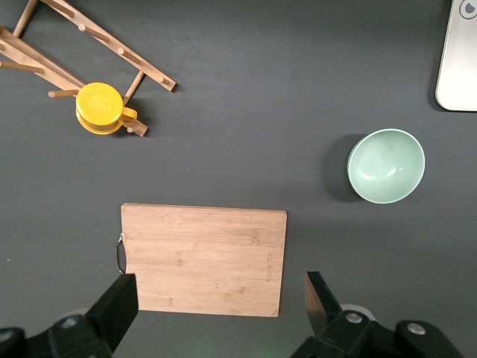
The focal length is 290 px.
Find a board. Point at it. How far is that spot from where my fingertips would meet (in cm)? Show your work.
Where the fingertips would meet: pixel (222, 291), depth ≈ 16.4 cm
Board: pixel (197, 259), depth ≈ 59.7 cm
Forward = object depth − fingertip depth = 59.7 − 16.4 = 43.3 cm
Right of the fingertips ≈ -7.8 cm
Down from the fingertips ≈ 9.7 cm
Straight-line distance = √(forward² + right² + down²) = √(43.3² + (-7.8)² + 9.7²) = 45.1 cm
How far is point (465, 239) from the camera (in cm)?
59.3
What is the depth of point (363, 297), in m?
0.624
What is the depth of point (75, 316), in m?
0.111
